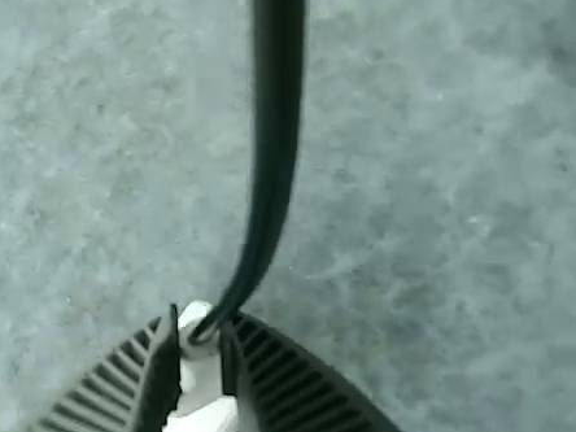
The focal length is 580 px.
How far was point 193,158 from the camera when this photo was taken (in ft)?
0.644

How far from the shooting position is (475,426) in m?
0.159

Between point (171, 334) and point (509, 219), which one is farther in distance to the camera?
point (509, 219)

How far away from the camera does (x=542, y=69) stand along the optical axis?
181mm

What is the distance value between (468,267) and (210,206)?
81 mm

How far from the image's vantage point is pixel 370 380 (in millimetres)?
167

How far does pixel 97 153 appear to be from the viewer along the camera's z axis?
0.205 m

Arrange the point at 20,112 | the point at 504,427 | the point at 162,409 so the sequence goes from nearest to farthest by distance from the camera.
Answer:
the point at 162,409
the point at 504,427
the point at 20,112

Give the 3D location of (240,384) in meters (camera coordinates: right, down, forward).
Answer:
(-0.009, 0.031, 0.108)

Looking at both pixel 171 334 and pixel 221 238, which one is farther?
pixel 221 238

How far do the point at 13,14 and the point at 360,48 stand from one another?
14.0cm

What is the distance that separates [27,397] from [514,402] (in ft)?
0.481

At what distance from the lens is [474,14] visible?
190 mm

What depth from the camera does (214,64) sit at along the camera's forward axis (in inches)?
8.05

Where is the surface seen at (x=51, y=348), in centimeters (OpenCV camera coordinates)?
(-7.8, 4.4, 18.8)

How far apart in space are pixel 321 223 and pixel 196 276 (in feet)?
0.141

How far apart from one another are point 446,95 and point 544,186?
0.128ft

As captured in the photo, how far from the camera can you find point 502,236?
0.560 ft

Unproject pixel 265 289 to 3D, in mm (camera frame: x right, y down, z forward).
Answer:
(-7, 23, 179)

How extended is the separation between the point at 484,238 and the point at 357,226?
3.6 cm

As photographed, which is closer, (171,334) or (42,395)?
(171,334)

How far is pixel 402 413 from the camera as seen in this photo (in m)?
0.163

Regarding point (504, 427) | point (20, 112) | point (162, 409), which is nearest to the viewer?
point (162, 409)
